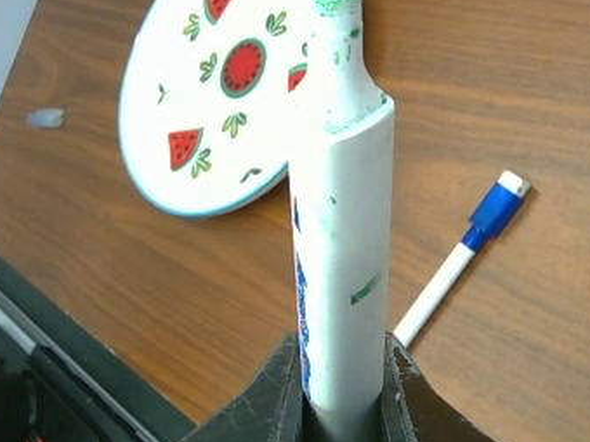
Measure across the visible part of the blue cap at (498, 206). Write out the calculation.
Actual span: about 4.1 cm
Edges: (468, 248), (521, 177)
Span in the image = sqrt((521 - 468)^2 + (248 - 177)^2) = 89 px
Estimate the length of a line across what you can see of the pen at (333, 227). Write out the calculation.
Actual span: about 1.2 cm
Edges: (294, 226), (390, 229)
Span in the image = sqrt((390 - 294)^2 + (229 - 226)^2) = 96 px
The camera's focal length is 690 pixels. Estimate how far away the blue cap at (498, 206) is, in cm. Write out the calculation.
Depth = focal length * actual span / span in the image = 690 * 4.1 / 89 = 31.8 cm
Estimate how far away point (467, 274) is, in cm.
33.1
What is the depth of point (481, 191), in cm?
33.6
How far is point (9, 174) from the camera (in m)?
0.623
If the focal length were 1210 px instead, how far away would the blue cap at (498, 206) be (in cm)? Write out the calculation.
Depth = focal length * actual span / span in the image = 1210 * 4.1 / 89 = 55.7 cm
